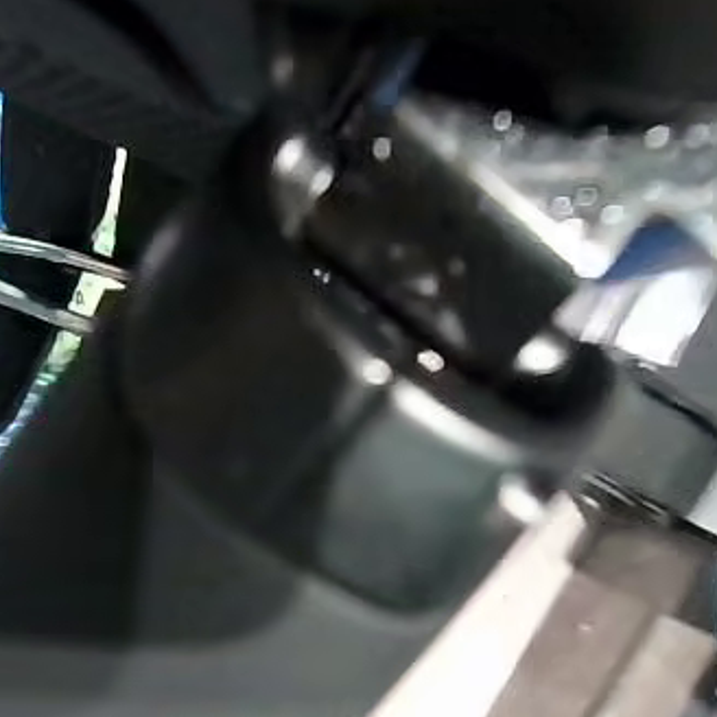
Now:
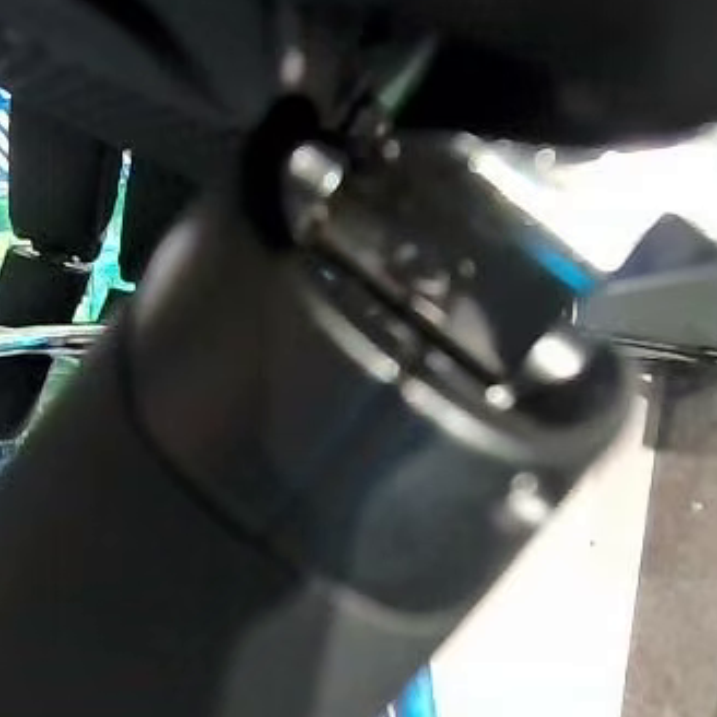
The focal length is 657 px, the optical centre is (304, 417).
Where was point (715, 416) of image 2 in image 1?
[632, 559]
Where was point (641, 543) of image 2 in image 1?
[526, 640]
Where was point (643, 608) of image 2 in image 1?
[504, 696]
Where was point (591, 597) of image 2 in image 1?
[464, 668]
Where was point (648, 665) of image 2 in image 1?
out of view
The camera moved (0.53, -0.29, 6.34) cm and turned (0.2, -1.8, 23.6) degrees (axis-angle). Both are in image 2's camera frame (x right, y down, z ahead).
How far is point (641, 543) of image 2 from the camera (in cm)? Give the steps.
Same point in image 1: (526, 640)
Lens distortion: small
Corrected for the turn = (526, 640) rotated by (-0.2, 1.8, -23.6) degrees = (622, 532)
Disparity in x = 622 - 641 = -19 px
Pixels from centre = 622 - 304 = 318 px
Depth = (focal length * move right - pixels from centre * move ahead) / disparity = (657 * 0.53 - 318 * 6.34) / (-19) = (348.21 - 2016.12) / (-19) = -1667.91 / (-19) = 87.8 cm
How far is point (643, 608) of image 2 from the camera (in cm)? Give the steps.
Same point in image 1: (504, 696)
Lens distortion: small
Corrected for the turn = (504, 696) rotated by (-0.2, 1.8, -23.6) degrees = (624, 593)
Disparity in x = 624 - 643 = -19 px
Pixels from centre = 624 - 304 = 320 px
Depth = (focal length * move right - pixels from centre * move ahead) / disparity = (657 * 0.53 - 320 * 6.34) / (-19) = (348.21 - 2028.8) / (-19) = -1680.59 / (-19) = 88.5 cm
